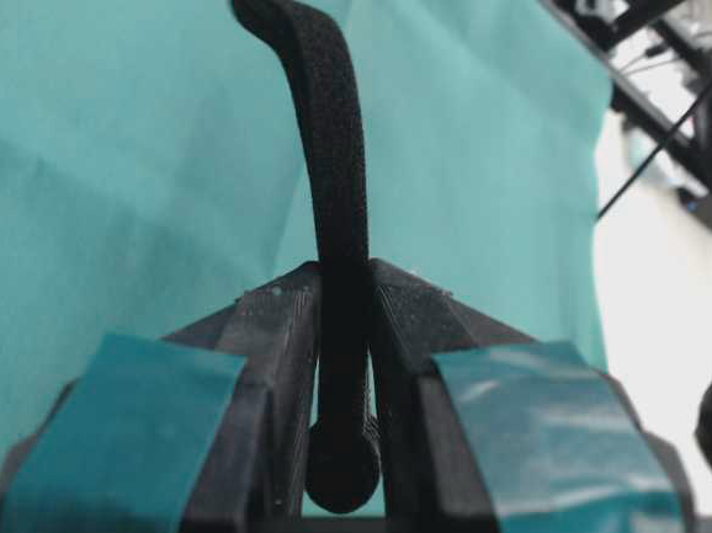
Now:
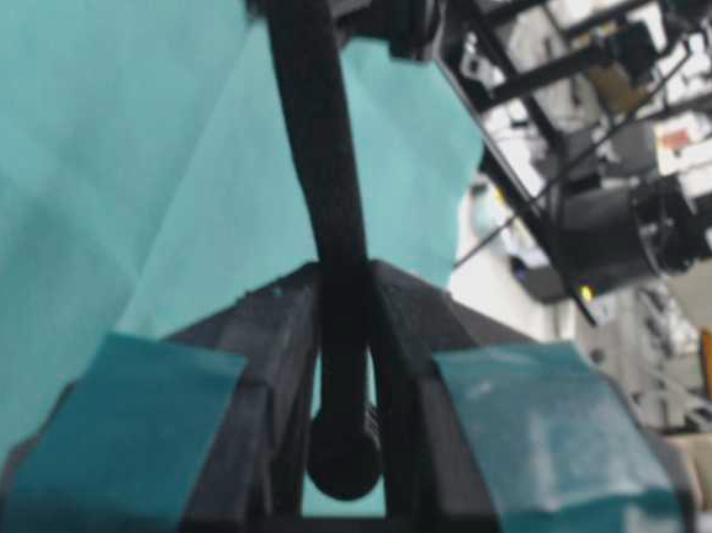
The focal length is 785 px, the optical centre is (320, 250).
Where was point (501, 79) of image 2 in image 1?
[624, 8]
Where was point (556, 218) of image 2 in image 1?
[707, 144]
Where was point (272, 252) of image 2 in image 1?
[399, 236]
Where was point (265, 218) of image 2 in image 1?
[386, 203]
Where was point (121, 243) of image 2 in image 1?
[246, 253]
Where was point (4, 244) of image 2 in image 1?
[136, 274]
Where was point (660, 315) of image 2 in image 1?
out of view
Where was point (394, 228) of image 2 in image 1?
[525, 188]
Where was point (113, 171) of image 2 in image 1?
[229, 185]
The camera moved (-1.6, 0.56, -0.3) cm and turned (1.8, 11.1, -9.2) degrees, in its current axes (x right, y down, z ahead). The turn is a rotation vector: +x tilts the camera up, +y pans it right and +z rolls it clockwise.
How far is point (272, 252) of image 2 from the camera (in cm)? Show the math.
Match in image 1: (399, 236)
Lens distortion: small
Corrected for the turn = (399, 236) rotated by (-1.8, -11.1, 9.2) degrees = (246, 261)
Parallax in x = 246 - 272 = -26 px
Pixels from centre = 246 - 320 = -74 px
Depth = (focal length · move right - pixels from centre · move ahead) / parallax = (785 · (-1.6) - (-74) · (-0.3)) / (-26) = (-1256 - 22.2) / (-26) = -1278.2 / (-26) = 49.2 cm
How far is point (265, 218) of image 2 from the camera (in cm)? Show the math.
Match in image 1: (386, 203)
Lens distortion: small
Corrected for the turn = (386, 203) rotated by (-1.8, -11.1, 9.2) degrees = (239, 227)
Parallax in x = 239 - 265 = -26 px
Pixels from centre = 239 - 320 = -81 px
Depth = (focal length · move right - pixels from centre · move ahead) / parallax = (785 · (-1.6) - (-81) · (-0.3)) / (-26) = (-1256 - 24.3) / (-26) = -1280.3 / (-26) = 49.2 cm
